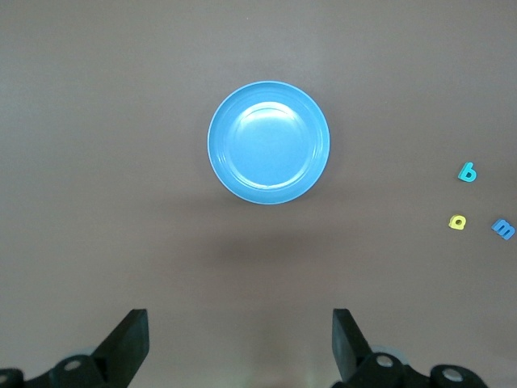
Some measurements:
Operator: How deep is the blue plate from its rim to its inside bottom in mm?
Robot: roughly 18 mm
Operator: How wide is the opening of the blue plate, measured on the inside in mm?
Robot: roughly 185 mm
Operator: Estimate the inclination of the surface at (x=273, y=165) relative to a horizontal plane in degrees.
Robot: roughly 2 degrees
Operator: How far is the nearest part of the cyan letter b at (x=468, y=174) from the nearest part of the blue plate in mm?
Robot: roughly 231 mm
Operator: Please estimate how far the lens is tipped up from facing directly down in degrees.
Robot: roughly 12 degrees
